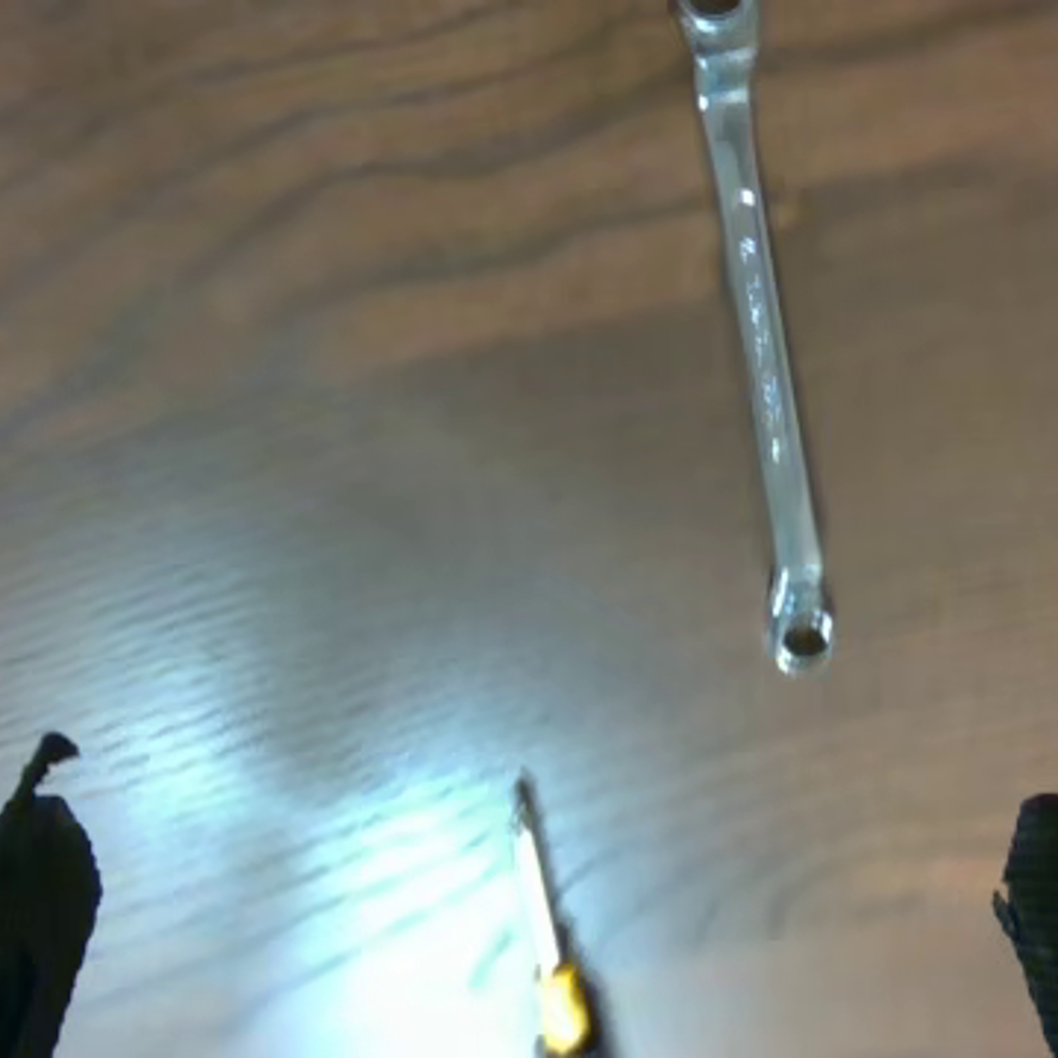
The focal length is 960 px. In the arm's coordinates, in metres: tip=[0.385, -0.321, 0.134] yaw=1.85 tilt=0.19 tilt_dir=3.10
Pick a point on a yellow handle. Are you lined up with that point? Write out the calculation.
Yellow handle: at (565, 1012)
Where the gripper would land: (508, 525)
Error right in the picture ≈ 0.015 m
Error up in the picture ≈ -0.139 m
Picture right, in the arm's axes = (cos(yaw), sin(yaw)) = (cos(1.85), sin(1.85)) = (-0.276, 0.961)
Picture up, in the arm's axes = (-sin(yaw), cos(yaw)) = (-0.961, -0.276)
Move = error right × picture right + error up × picture up = 0.015 × (-0.276, 0.961) + (-0.139) × (-0.961, -0.276) = (0.129, 0.053) m
New position = tip + move = (0.385, -0.321) + (0.129, 0.053) = (0.514, -0.268) m
Length of the move = √(0.129² + 0.053²) = 0.139 m
Lined up (within 0.02 m)? 0.139 ≥ 0.02, so no
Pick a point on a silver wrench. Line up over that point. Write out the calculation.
Silver wrench: at (759, 354)
Where the gripper would land: (508, 525)
Error right in the picture ≈ 0.058 m
Error up in the picture ≈ 0.042 m
Picture right, in the arm's axes = (cos(yaw), sin(yaw)) = (cos(1.85), sin(1.85)) = (-0.276, 0.961)
Picture up, in the arm's axes = (-sin(yaw), cos(yaw)) = (-0.961, -0.276)
Move = error right × picture right + error up × picture up = 0.058 × (-0.276, 0.961) + 0.042 × (-0.961, -0.276) = (-0.056, 0.044) m
New position = tip + move = (0.385, -0.321) + (-0.056, 0.044) = (0.329, -0.277) m
Length of the move = √((-0.056)² + 0.044²) = 0.071 m
Lined up already (within 0.02 m)? 0.071 ≥ 0.02, so no
